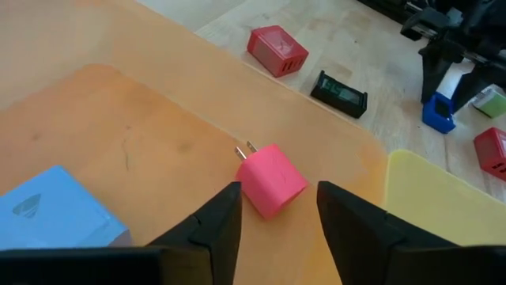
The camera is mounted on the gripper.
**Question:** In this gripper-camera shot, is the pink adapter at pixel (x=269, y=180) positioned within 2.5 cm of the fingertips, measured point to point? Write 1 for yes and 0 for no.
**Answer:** 0

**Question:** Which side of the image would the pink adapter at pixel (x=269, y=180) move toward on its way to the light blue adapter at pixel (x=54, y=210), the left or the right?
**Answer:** Left

